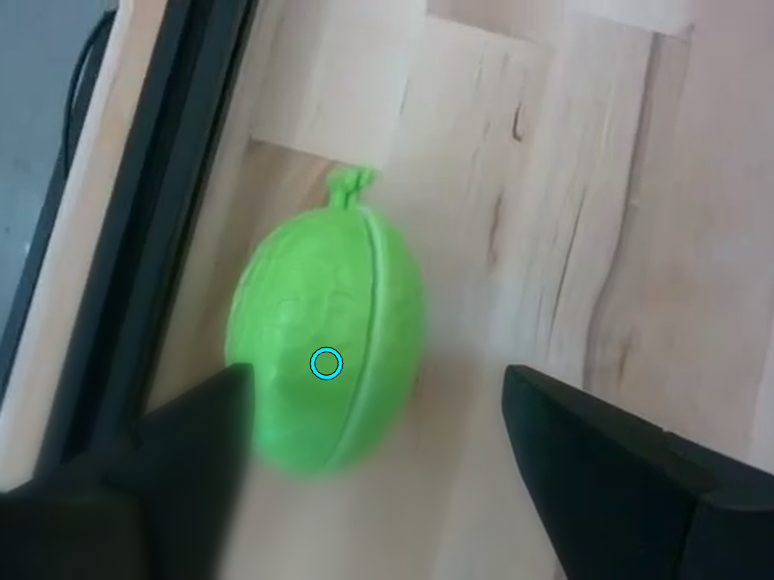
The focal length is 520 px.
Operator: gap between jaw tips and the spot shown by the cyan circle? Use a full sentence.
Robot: Distance from the claw tips to the spot shown by the cyan circle is estimated at 0.6 in.
